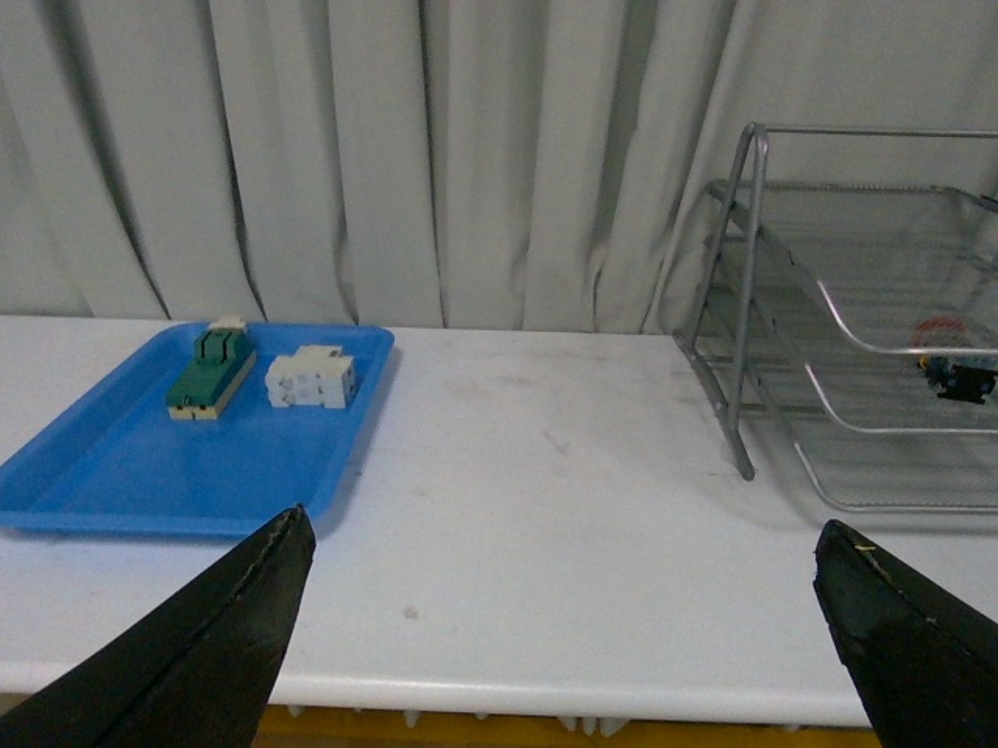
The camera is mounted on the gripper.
The estimated depth of the flat blue plastic tray from the camera is 50.9 centimetres.
The physical width of the white rectangular block comes out to 8.5 centimetres.
The real-world distance between the green-and-cream switch at (209, 370) and the white rectangular block at (311, 377) is approximately 10.7 centimetres.
The distance between the camera and the green-and-cream switch comes out to 61.2 centimetres.
